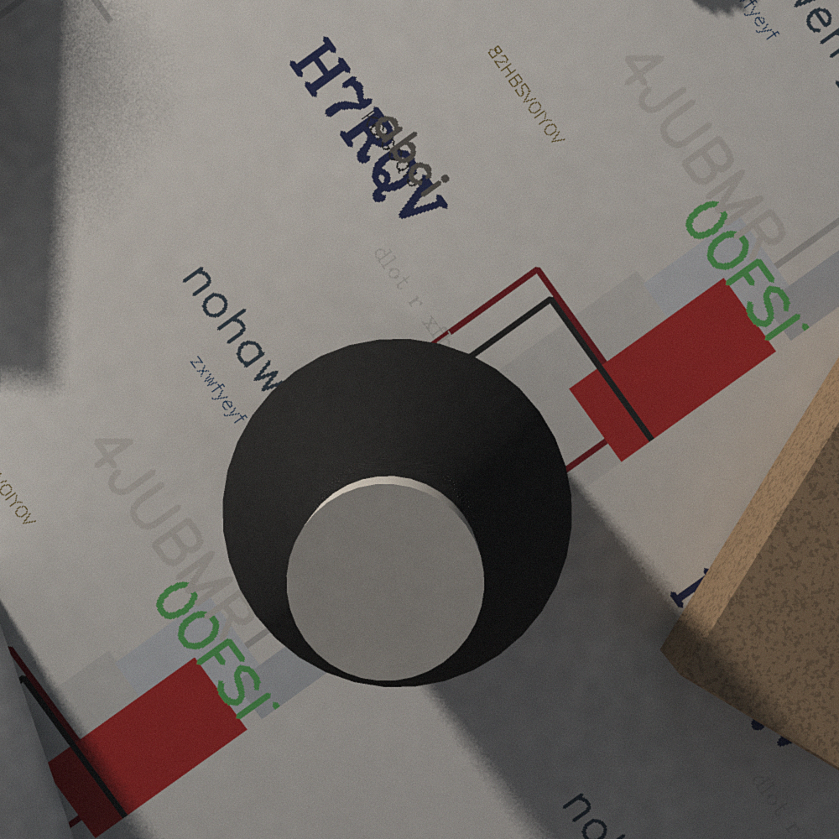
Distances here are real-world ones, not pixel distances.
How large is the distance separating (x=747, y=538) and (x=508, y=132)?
0.490ft

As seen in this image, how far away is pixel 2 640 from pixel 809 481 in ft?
0.850

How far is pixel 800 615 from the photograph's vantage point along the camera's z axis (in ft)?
1.710

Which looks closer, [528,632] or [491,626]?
[491,626]

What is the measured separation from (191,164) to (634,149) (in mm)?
142

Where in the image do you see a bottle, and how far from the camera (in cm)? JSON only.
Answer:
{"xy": [393, 526], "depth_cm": 26.6}

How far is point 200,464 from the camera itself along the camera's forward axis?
567mm

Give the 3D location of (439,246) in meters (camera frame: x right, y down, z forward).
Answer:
(0.006, -0.056, 0.564)

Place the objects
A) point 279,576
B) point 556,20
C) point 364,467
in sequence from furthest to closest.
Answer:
point 556,20
point 279,576
point 364,467

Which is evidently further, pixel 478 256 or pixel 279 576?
pixel 478 256

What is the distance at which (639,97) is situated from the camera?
0.562 meters

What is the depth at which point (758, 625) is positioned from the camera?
1.711 feet

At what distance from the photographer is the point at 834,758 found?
1.715 ft

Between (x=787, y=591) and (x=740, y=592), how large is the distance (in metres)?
0.014

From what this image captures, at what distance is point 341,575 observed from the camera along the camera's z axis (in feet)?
0.873

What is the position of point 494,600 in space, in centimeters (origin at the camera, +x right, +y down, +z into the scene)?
(1.5, 3.6, 35.1)

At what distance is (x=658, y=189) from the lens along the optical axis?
1.849 ft

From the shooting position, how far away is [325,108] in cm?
56.3
